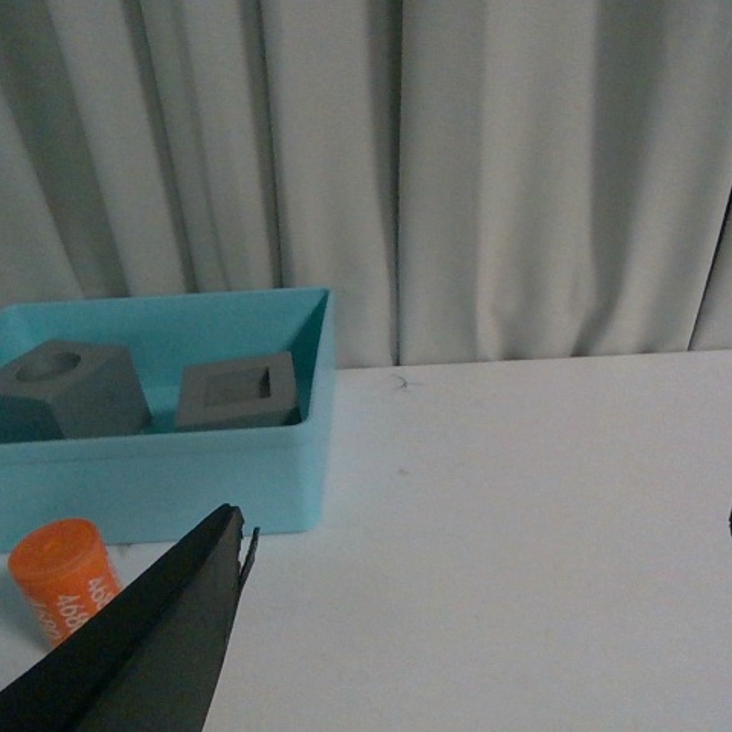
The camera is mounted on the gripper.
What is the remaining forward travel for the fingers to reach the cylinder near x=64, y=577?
15.0 centimetres
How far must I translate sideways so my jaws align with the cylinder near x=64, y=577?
left by 19.8 centimetres
